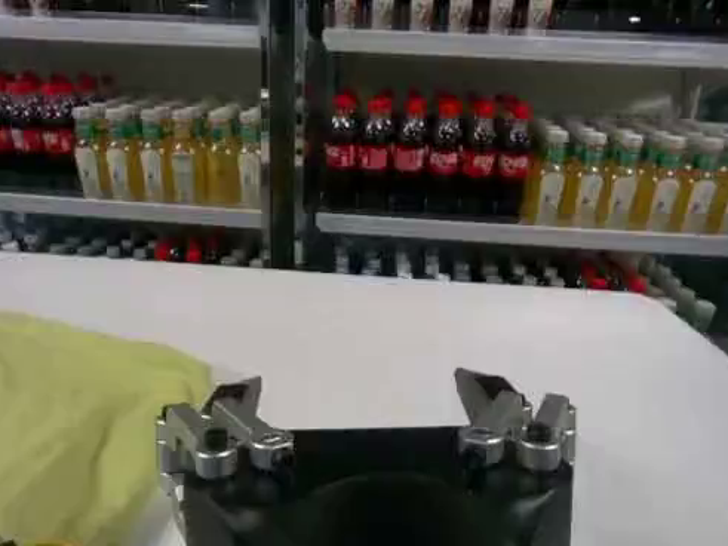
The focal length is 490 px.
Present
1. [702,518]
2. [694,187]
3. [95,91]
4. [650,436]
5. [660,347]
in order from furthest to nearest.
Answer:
[95,91]
[694,187]
[660,347]
[650,436]
[702,518]

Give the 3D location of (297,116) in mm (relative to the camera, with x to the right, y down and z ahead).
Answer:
(-123, -286, 902)

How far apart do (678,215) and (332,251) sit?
0.738m

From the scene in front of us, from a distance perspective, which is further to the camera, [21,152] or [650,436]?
[21,152]

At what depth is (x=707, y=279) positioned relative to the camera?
1.159 meters

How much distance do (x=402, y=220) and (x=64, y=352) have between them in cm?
75.7

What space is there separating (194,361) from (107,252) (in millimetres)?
978

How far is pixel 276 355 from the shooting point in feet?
1.306

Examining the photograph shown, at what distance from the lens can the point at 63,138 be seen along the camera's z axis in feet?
3.430

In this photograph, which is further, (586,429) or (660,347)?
(660,347)

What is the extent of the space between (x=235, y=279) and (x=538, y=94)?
1016 mm

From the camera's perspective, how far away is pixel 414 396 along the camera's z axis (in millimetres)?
358

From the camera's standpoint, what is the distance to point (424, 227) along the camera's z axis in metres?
1.026

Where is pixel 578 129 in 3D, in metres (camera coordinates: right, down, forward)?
(0.440, -0.292, 1.020)

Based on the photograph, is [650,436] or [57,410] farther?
[650,436]

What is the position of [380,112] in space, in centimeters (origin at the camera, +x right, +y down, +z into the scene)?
(3.2, -32.6, 100.5)

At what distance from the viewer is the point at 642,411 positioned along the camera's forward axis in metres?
0.358

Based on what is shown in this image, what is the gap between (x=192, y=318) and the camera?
0.445m

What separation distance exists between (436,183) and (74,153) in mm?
789

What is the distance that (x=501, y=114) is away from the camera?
1002 mm

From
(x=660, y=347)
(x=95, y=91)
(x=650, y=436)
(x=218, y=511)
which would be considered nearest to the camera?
(x=218, y=511)

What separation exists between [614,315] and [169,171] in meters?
0.913

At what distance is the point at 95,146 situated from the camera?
104.8 cm
